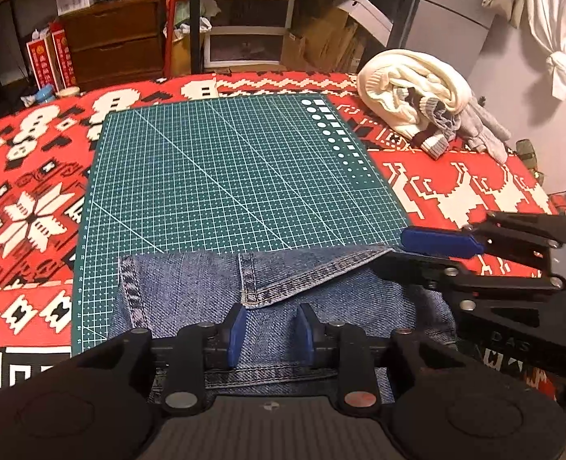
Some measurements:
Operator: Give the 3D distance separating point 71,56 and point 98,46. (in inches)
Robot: Around 6 in.
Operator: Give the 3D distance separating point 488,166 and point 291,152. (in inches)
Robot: Around 12 in.
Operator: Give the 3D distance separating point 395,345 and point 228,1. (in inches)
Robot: Around 64 in.
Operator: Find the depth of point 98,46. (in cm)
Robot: Around 102 cm.
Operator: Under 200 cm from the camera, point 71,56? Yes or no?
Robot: Yes.
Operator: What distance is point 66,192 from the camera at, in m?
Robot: Around 0.24 m.
